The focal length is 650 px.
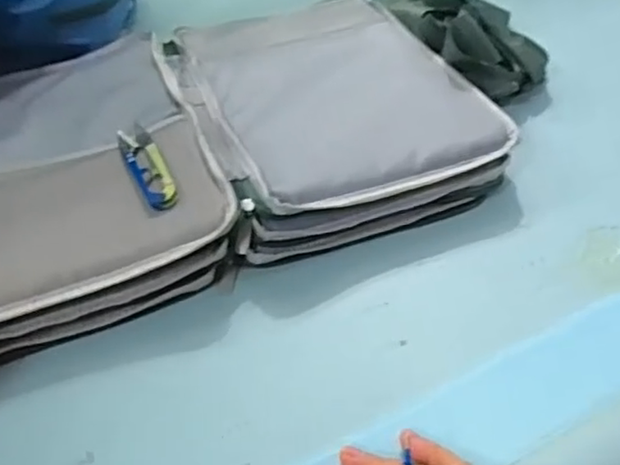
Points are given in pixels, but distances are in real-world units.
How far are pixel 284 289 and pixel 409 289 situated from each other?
9.2 cm

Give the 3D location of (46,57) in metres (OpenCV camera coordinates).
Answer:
(-0.276, -0.183, 0.673)

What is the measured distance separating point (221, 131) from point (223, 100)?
53mm

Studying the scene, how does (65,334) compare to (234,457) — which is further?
(65,334)

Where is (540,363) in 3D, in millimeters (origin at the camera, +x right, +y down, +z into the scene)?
(150, 86, 424)

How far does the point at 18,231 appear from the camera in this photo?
0.486 meters

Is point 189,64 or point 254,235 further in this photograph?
point 189,64

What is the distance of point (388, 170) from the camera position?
1.639ft

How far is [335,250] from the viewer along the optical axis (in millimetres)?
504

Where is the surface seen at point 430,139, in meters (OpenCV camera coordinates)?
(0.098, -0.075, 0.523)

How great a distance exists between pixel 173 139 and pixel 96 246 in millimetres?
110

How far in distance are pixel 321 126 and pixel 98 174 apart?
18.9cm

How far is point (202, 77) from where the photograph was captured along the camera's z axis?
59.3cm

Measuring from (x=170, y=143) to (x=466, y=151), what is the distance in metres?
0.239

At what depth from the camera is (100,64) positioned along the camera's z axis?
24.68 inches

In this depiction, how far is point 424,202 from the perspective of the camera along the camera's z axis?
50.7 cm

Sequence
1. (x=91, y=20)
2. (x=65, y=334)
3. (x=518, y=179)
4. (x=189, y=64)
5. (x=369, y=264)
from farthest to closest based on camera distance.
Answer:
(x=91, y=20), (x=189, y=64), (x=518, y=179), (x=369, y=264), (x=65, y=334)

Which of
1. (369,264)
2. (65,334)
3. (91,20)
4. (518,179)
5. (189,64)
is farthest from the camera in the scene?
(91,20)

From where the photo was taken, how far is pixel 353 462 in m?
0.373

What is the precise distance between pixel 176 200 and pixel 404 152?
183mm

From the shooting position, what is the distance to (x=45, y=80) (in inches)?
24.64

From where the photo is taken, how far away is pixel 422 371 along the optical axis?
0.433 m
